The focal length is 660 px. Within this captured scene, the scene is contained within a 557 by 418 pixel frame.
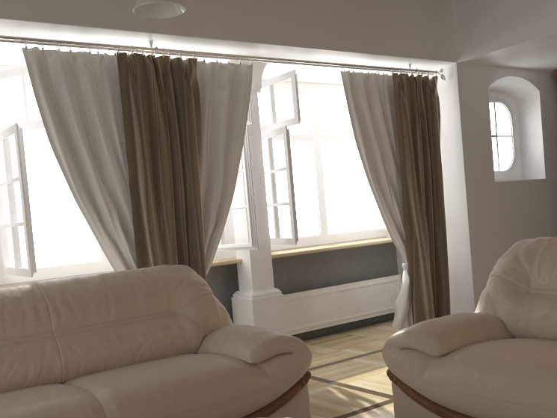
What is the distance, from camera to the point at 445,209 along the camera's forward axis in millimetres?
5980

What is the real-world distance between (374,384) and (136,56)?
2.55 metres

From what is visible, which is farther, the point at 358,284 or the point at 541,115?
the point at 541,115

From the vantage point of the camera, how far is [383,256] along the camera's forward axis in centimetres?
641

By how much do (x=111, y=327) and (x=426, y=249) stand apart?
308 cm

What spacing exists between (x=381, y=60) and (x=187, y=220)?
2.22m

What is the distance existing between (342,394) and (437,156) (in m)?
2.53

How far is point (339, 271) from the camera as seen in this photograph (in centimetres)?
608

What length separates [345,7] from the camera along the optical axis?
16.6 feet

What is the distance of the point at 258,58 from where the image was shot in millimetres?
4709

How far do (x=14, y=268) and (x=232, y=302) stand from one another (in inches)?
67.1

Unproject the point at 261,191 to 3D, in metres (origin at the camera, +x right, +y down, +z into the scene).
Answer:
(-0.13, -0.13, 5.18)

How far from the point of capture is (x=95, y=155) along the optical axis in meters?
4.11

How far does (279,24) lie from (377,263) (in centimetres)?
263

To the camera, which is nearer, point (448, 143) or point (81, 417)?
point (81, 417)

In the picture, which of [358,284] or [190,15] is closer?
[190,15]

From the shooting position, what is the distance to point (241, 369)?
301 centimetres

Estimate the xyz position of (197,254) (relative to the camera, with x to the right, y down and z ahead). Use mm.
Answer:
(-526, 298, 4310)

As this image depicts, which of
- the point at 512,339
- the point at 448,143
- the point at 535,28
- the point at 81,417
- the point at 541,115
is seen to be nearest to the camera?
the point at 81,417

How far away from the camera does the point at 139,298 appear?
3373 mm

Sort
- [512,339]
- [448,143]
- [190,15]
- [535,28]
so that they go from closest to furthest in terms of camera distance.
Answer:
[512,339] → [190,15] → [535,28] → [448,143]

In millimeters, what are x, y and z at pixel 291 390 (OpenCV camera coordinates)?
(64, 868, 3133)

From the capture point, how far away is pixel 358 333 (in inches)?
232
